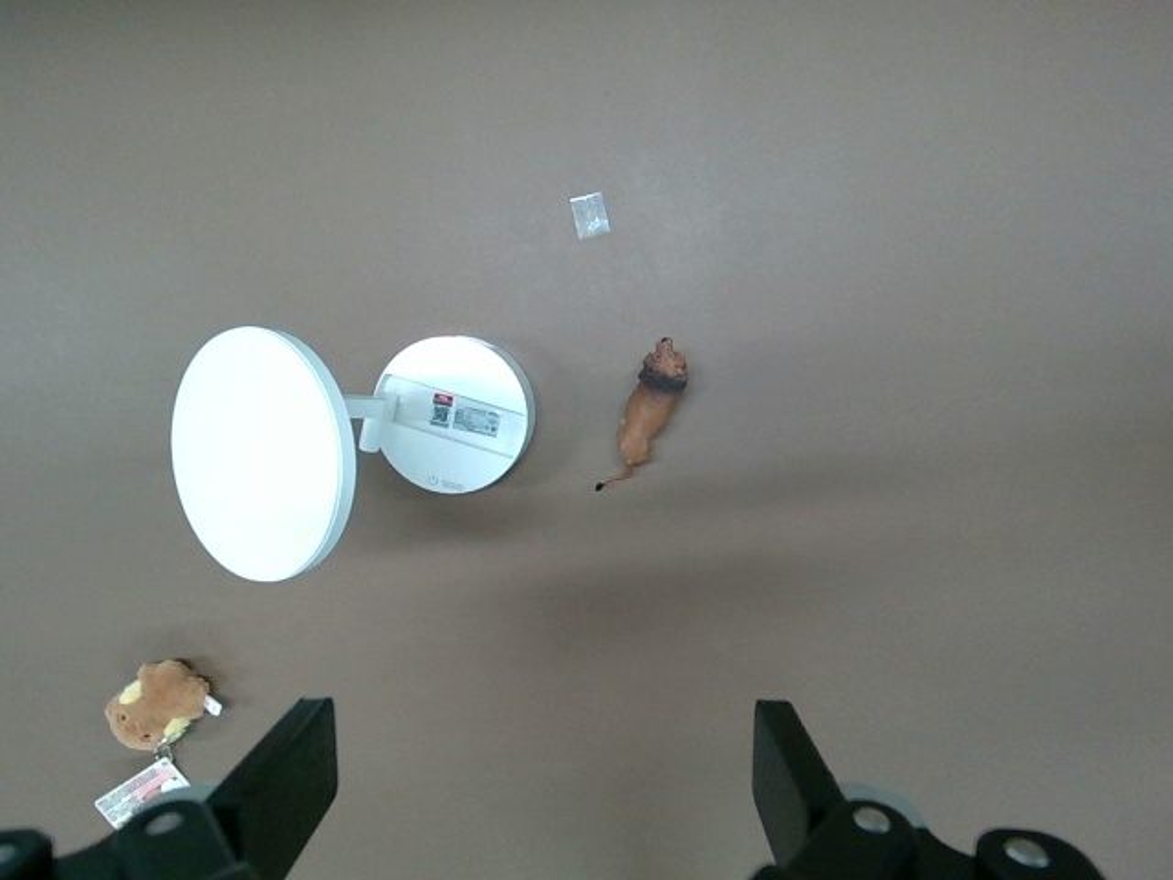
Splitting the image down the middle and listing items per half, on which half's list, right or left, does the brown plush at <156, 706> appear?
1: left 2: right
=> 1
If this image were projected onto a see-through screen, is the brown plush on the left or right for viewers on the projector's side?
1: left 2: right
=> 1
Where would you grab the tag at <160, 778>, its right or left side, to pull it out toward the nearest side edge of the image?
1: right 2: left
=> 2
